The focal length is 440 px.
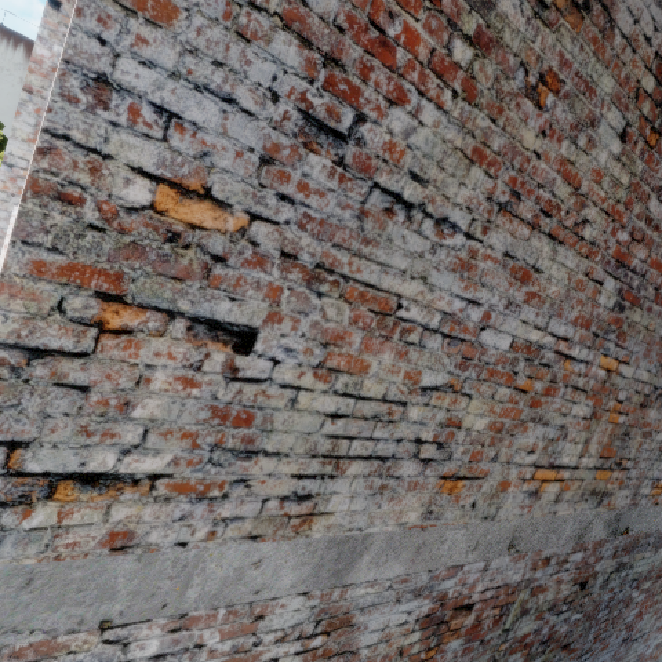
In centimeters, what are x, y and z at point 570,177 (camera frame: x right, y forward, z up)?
(122, 235, 80)

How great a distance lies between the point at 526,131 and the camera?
2040mm

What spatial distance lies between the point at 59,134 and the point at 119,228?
0.27m

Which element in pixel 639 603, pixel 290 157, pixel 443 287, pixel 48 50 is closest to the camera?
pixel 290 157

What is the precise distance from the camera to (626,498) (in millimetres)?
4432

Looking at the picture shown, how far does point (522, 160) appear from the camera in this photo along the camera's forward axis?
82.3 inches

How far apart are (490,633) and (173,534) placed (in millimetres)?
3055

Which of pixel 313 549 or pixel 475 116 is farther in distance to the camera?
pixel 313 549

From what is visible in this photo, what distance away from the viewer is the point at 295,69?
1.33m

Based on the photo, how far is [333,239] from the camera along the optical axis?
64.0 inches

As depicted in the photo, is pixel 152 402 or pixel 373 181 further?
pixel 373 181

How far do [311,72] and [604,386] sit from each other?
3.10m

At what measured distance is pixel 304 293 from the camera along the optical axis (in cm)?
163

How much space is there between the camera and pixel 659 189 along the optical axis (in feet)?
9.62

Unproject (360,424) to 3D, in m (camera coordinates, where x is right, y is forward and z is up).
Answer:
(0.12, 2.04, -0.41)

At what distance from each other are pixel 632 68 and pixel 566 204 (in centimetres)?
77

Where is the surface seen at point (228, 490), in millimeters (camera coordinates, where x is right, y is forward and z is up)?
(-406, 1730, -613)

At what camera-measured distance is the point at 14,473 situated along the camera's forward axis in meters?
1.25

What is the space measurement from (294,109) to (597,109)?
177 centimetres

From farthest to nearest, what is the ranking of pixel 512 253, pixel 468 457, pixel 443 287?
pixel 468 457 > pixel 512 253 > pixel 443 287

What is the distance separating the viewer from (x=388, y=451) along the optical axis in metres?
2.22

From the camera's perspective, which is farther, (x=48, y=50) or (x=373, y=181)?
(x=48, y=50)

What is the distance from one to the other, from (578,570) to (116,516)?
429 cm
